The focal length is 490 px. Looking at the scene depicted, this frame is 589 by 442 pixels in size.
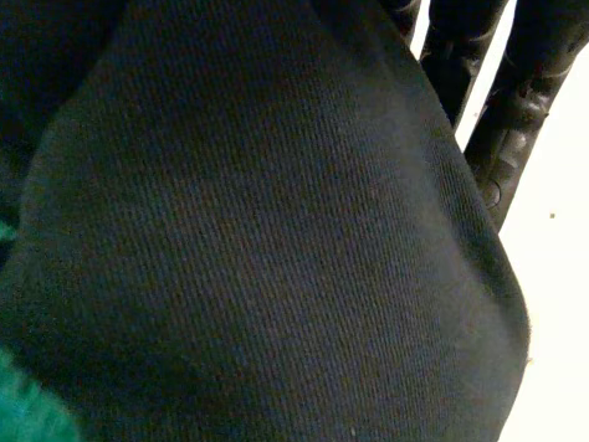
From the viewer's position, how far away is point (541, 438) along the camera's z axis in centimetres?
40.8

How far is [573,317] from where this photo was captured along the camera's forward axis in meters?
0.434

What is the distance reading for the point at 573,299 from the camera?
1.440ft

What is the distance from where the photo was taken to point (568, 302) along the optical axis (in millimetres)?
439

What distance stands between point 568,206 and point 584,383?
16.7 centimetres

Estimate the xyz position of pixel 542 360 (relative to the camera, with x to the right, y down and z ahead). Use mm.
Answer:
(225, 127, 428)

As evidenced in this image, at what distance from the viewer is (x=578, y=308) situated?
17.14 inches

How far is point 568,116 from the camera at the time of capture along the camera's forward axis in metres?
0.497

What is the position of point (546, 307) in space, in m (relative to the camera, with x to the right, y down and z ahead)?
(0.235, 0.081, 0.443)

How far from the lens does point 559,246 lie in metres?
0.457

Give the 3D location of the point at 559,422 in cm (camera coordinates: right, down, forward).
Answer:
(23.1, 17.6, 40.9)

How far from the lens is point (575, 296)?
0.439 metres

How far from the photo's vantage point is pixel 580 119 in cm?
49.3
